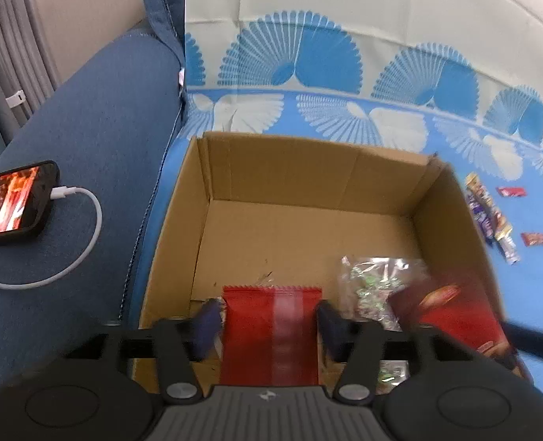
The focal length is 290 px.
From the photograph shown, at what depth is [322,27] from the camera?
43.9cm

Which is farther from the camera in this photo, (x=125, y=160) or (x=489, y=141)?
(x=489, y=141)

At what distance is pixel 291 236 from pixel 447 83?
49.7 centimetres

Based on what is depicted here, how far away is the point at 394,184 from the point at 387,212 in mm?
53

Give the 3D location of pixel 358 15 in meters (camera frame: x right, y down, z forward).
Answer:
(0.157, -0.372, 0.419)

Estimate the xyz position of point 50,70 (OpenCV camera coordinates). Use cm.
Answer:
(-64.5, -45.1, 59.2)

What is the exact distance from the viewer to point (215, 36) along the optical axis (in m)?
0.437

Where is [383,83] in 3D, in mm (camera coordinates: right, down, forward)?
(221, -275, 510)

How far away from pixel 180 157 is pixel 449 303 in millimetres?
403

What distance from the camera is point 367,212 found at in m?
0.362

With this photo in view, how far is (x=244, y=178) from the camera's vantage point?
12.83 inches

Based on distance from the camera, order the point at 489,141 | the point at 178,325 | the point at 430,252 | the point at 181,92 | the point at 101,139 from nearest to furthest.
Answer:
the point at 178,325 < the point at 101,139 < the point at 430,252 < the point at 181,92 < the point at 489,141

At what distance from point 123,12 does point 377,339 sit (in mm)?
843

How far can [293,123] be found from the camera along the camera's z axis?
50.8 cm

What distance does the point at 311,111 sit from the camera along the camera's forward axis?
526 millimetres

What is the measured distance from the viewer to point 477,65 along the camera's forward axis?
45.2 cm

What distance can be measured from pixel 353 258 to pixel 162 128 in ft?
1.014

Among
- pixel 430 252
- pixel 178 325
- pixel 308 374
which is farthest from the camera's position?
pixel 430 252

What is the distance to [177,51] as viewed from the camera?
43.7 cm

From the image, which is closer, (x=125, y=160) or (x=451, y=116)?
(x=125, y=160)

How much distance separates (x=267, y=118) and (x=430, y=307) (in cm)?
43.7

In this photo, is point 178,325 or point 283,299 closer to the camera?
point 178,325

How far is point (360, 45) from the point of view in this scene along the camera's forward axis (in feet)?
1.504
